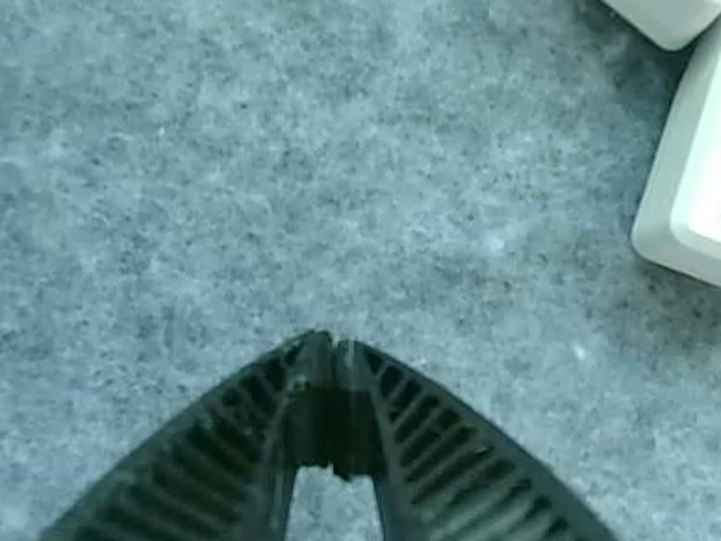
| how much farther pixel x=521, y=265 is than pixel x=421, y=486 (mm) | 46 |
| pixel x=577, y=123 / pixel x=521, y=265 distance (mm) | 28 |
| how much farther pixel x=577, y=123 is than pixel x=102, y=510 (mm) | 52 |
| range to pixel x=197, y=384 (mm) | 141 |
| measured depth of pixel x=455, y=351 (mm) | 141 |
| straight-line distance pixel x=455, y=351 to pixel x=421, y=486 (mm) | 47 |
